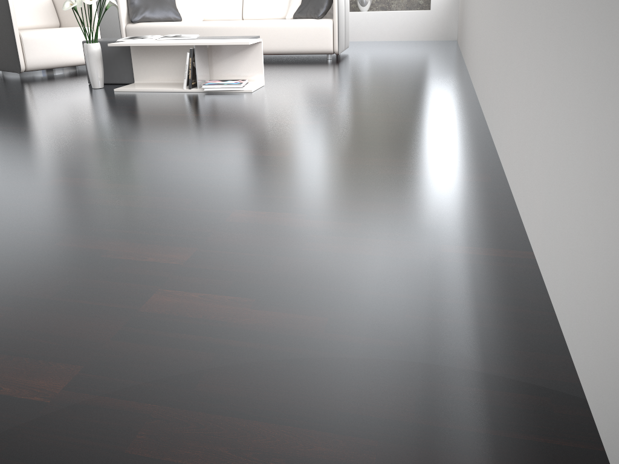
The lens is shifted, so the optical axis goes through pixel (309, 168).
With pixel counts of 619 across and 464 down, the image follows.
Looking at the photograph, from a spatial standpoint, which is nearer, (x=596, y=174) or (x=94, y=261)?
(x=596, y=174)

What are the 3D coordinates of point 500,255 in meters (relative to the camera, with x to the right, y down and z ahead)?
(0.42, 0.19, 1.18)

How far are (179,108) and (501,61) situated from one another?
1738 mm

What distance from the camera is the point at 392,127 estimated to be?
2.39 m

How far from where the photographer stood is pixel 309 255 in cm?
120

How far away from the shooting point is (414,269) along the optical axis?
1.13 m

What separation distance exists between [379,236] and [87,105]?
2.40 meters

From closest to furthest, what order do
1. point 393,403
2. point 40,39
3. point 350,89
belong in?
1. point 393,403
2. point 350,89
3. point 40,39

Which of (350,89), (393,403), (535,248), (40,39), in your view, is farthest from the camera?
(40,39)

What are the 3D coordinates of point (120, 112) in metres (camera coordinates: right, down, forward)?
(-1.02, -0.30, 2.88)

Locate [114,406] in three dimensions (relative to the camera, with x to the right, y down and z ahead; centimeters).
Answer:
(-28, 34, 77)

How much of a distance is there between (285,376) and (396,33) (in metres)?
6.79

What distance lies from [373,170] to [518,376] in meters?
1.04

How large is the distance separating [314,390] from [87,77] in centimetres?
370

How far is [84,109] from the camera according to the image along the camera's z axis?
2989 millimetres

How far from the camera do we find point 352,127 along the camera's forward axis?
7.85ft

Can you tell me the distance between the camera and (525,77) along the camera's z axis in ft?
4.65

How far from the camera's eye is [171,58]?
12.3ft

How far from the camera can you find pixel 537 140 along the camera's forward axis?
1.20 meters

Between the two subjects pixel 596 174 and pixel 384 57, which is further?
pixel 384 57

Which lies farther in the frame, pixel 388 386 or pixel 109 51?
pixel 109 51

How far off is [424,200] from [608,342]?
2.77 feet

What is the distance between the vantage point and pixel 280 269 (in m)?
1.14
